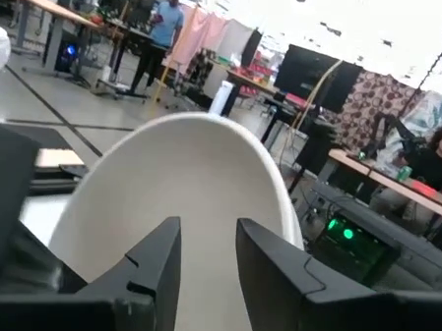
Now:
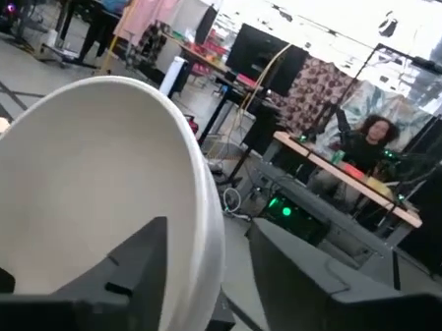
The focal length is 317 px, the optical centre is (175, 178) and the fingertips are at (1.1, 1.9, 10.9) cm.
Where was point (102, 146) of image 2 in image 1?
[182, 176]
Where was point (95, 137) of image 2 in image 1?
[175, 168]
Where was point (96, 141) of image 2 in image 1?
[176, 172]
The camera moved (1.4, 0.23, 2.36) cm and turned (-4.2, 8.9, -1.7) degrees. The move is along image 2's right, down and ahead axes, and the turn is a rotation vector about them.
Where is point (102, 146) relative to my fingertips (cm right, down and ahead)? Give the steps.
Match in image 1: (182, 176)
Lens distortion: small
Corrected for the turn = (182, 176) rotated by (4.2, -8.9, 1.7) degrees = (133, 152)
Disparity in x = 133 − 102 = 31 px
Pixels from centre = 133 − 175 = -42 px
Depth = (focal length × move right − pixels from centre × move ahead) ÷ disparity = (317 × 1.4 − (-42) × 2.36) ÷ 31 = (443.8 − (-99.12)) ÷ 31 = 542.92 ÷ 31 = 17.5 cm
Right of the camera = (x − centre x) × depth ÷ focal length = (102 − 175) × 17.5 ÷ 317 = -4.0 cm
Down from the camera = (y − centre y) × depth ÷ focal length = (146 − 178) × 17.5 ÷ 317 = -1.8 cm
Offset = (right, down, depth) − fingertips = (-4.0, -1.8, 17.5) − (1.1, 1.9, 10.9) = (-5.1, -3.7, 6.6) cm
Between the fingers? no
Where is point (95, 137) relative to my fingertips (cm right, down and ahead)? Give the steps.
Match in image 1: (175, 168)
Lens distortion: small
Corrected for the turn = (175, 168) rotated by (4.2, -8.9, 1.7) degrees = (126, 144)
Disparity in x = 126 − 95 = 31 px
Pixels from centre = 126 − 175 = -49 px
Depth = (focal length × move right − pixels from centre × move ahead) ÷ disparity = (317 × 1.4 − (-49) × 2.36) ÷ 31 = (443.8 − (-115.64)) ÷ 31 = 559.44 ÷ 31 = 18.0 cm
Right of the camera = (x − centre x) × depth ÷ focal length = (95 − 175) × 18.0 ÷ 317 = -4.5 cm
Down from the camera = (y − centre y) × depth ÷ focal length = (137 − 178) × 18.0 ÷ 317 = -2.3 cm
Offset = (right, down, depth) − fingertips = (-4.5, -2.3, 18.0) − (1.1, 1.9, 10.9) = (-5.6, -4.2, 7.1) cm
Between the fingers? no
